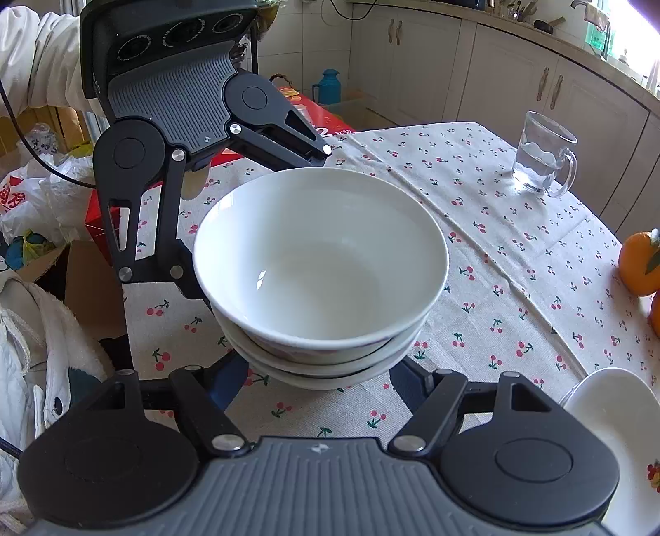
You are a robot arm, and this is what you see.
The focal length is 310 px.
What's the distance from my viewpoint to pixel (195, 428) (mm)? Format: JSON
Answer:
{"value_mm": 61}
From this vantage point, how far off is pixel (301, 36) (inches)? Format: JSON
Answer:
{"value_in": 50.5}
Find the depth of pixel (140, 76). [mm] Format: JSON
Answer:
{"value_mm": 117}
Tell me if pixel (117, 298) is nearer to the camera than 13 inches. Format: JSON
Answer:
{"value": false}
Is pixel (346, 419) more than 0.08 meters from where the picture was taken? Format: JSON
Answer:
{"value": true}
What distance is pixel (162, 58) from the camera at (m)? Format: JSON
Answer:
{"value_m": 0.118}
